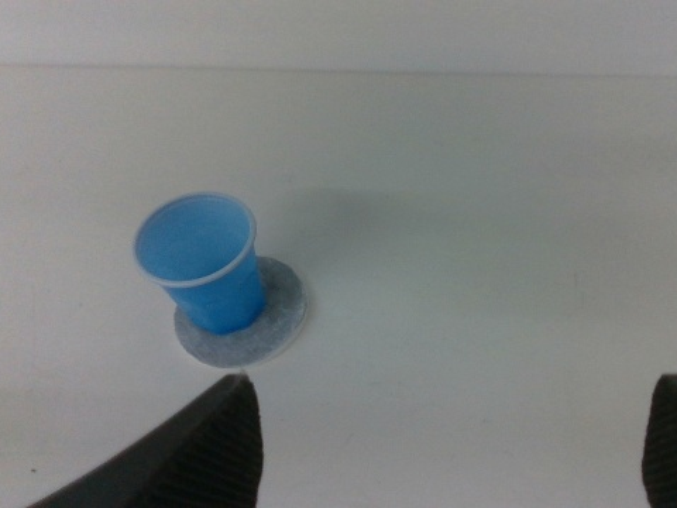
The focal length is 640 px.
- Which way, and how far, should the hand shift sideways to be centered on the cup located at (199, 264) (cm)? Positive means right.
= -14.6
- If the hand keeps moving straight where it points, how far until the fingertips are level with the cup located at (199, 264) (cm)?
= 27.9
